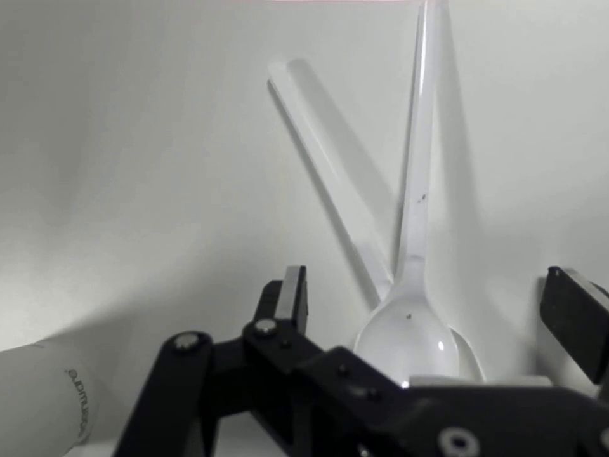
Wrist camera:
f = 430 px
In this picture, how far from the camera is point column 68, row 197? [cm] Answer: 21 centimeters.
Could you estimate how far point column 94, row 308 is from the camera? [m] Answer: 0.22 meters.
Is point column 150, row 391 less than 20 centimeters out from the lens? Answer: Yes.
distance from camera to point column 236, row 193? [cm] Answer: 19 centimeters.
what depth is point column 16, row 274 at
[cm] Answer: 23 centimeters.
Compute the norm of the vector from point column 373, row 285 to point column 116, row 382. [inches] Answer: 5 inches.
